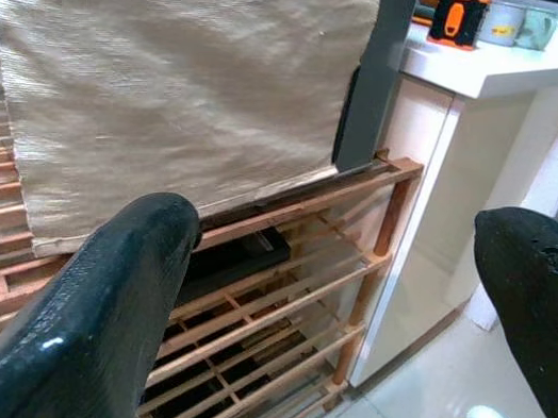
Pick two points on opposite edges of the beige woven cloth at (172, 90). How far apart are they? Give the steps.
Real span ~ 30.0 cm
Opposite edges: (5, 90), (345, 90)
Span in pixels = 345 - 5 = 340 px
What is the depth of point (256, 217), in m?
0.455
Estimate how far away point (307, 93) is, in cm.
41.8
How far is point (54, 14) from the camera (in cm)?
25.6
